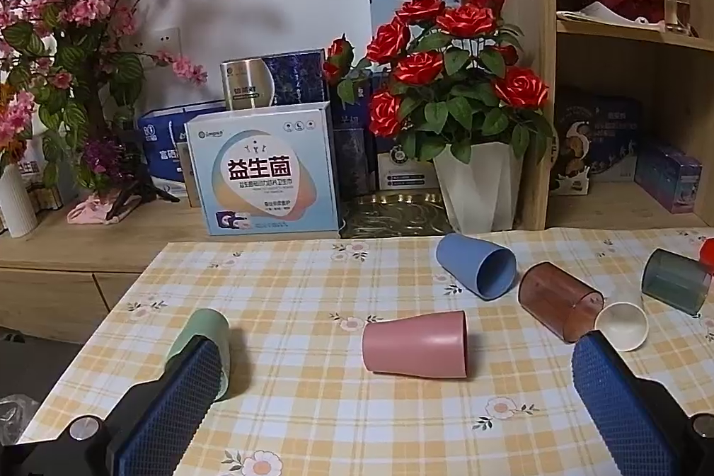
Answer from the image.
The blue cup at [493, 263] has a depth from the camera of 58.6 centimetres.
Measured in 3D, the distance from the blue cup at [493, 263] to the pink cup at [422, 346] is 21.2 centimetres.
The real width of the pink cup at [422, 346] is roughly 6.2 centimetres.
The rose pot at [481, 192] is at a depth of 70.6 centimetres.
